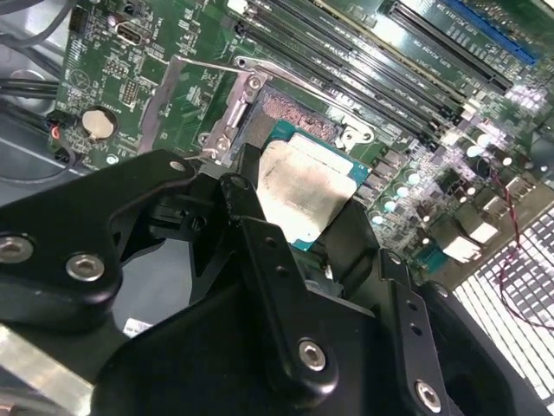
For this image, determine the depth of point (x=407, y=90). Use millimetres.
214 millimetres
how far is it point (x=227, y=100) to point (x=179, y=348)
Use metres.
0.182 metres
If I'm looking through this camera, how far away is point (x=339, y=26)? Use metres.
0.194 metres
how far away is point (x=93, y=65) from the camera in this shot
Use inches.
8.3 inches
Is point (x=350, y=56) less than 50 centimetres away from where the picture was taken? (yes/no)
Yes
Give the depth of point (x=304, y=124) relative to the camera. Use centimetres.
22.5 centimetres
